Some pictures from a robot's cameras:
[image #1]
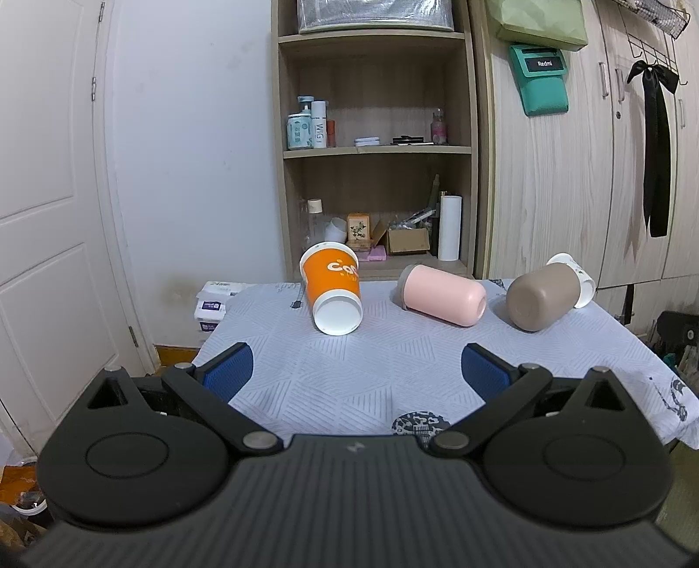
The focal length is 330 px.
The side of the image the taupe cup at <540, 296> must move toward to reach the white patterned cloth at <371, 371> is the left.
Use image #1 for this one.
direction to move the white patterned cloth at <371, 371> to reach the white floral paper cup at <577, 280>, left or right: right
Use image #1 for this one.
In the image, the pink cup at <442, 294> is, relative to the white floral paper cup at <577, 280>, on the left.
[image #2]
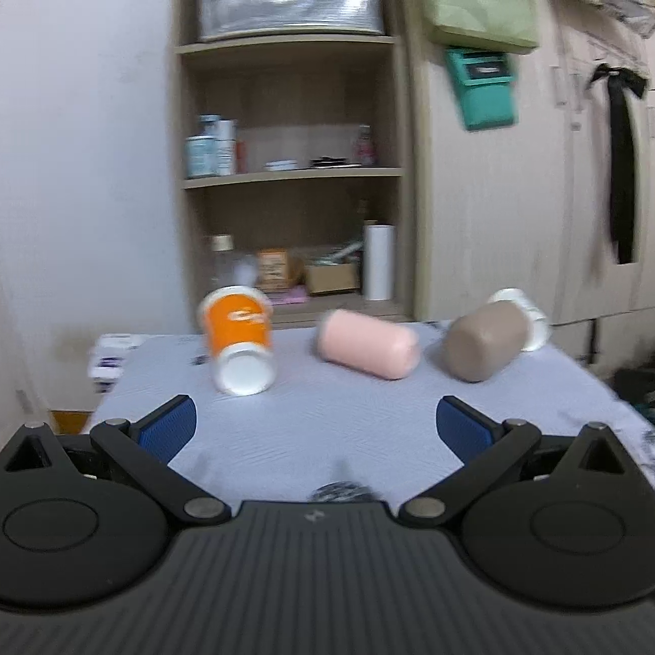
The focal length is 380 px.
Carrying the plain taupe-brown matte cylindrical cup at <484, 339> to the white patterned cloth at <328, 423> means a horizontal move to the left in the frame.
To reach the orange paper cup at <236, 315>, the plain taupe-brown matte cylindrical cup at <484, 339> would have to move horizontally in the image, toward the left.
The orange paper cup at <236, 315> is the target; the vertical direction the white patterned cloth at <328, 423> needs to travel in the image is up.
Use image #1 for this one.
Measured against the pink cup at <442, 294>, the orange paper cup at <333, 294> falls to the left in the image.
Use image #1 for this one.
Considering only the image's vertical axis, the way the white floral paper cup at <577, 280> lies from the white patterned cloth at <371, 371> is up.
